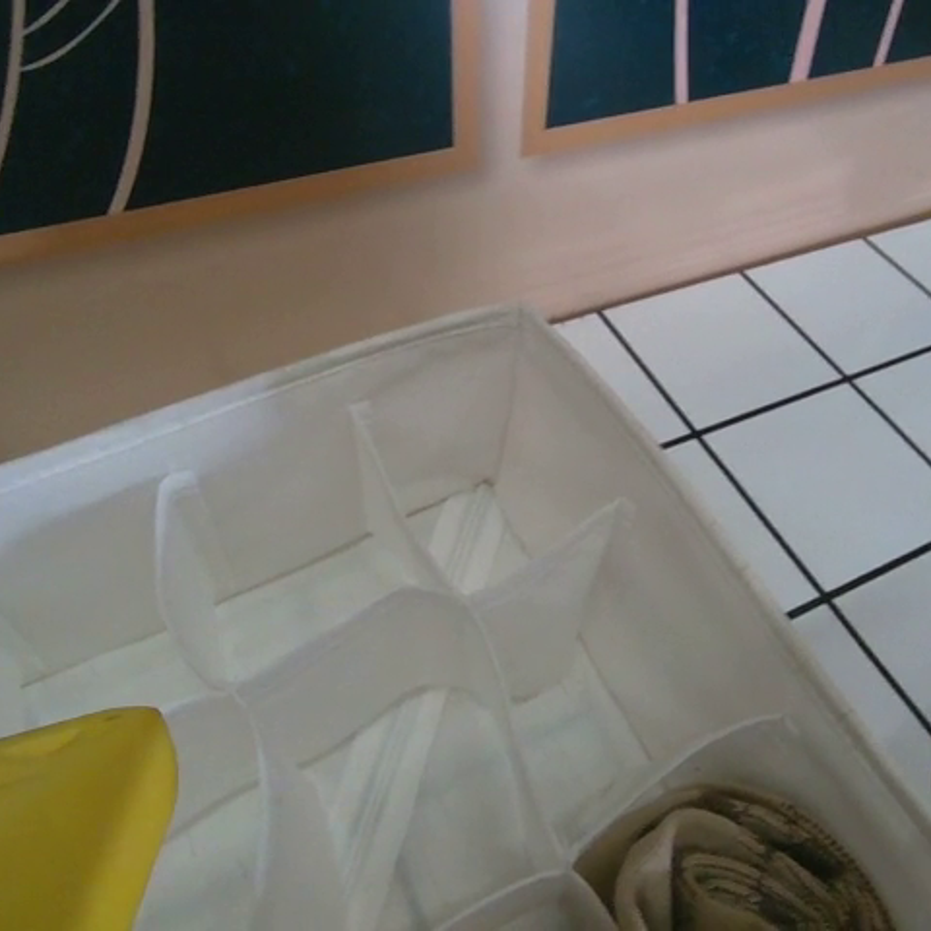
To face the rolled tan-and-brown sock @ (741, 873) head-on, the hand should translate 1.8 inches to the right and 3.6 inches down.
Aligning the TCP with the box @ (509, 330) requires a shift to the left.
The approach depth from the fingertips to the box @ (509, 330) is about 7.6 inches.
Along the tool axis, the rolled tan-and-brown sock @ (741, 873) sits beyond the tool tip by 1.9 inches.
